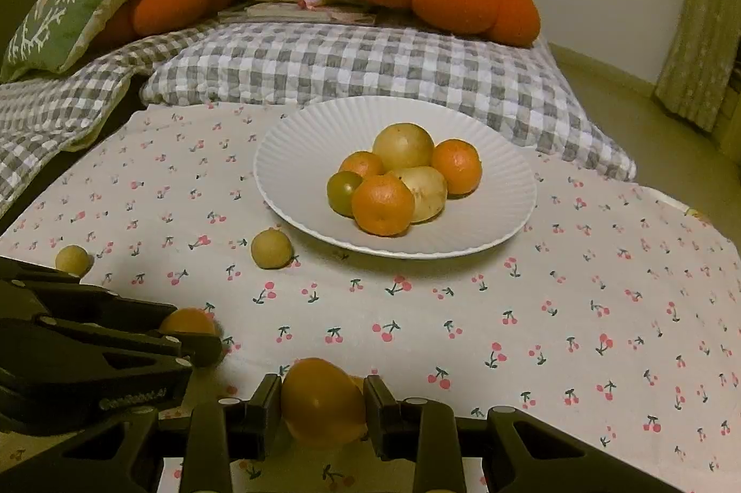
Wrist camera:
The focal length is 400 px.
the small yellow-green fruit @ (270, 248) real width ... 0.027 meters
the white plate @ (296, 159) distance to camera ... 0.305 meters
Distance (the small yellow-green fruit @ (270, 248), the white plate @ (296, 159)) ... 0.088 meters
